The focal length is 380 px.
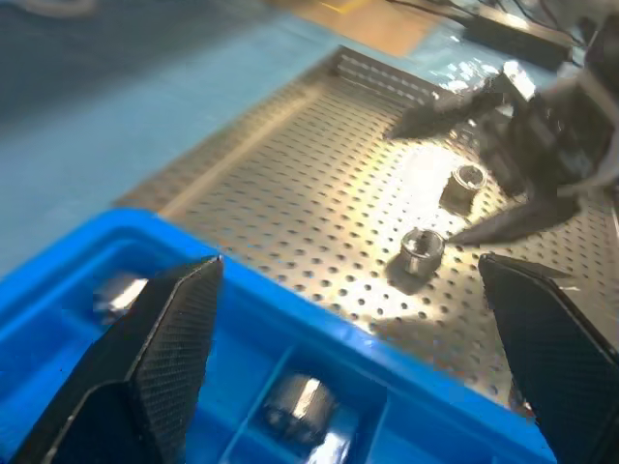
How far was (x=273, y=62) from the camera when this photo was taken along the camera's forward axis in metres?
0.53

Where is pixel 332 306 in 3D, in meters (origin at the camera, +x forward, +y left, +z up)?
(0.276, -0.017, -0.052)

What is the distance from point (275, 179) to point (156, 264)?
0.16m

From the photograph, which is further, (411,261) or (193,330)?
(411,261)

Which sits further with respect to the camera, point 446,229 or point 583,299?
point 446,229

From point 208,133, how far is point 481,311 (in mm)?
302

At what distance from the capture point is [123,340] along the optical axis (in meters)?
0.06

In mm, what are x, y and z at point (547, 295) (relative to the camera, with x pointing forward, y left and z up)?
(74, -47, -12)

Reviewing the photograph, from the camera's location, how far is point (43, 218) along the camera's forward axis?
10.73 inches

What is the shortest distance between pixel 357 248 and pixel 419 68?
1.471 ft

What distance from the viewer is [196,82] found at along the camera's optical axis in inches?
17.63

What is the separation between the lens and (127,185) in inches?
12.33

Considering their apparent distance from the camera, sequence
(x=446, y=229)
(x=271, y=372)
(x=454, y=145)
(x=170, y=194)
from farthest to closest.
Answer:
(x=454, y=145), (x=446, y=229), (x=170, y=194), (x=271, y=372)

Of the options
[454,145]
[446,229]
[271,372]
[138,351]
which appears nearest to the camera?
[138,351]

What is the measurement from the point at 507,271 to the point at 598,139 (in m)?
0.15

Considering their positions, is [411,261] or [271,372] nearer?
[271,372]

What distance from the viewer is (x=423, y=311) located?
286 mm

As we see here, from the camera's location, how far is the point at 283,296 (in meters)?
0.20

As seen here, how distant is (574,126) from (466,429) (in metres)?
0.17

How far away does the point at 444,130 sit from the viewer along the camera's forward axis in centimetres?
26.2

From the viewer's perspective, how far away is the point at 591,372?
0.204ft

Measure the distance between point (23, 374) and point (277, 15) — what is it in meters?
0.66

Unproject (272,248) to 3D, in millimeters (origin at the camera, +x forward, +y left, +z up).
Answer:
(300, 29, -11)
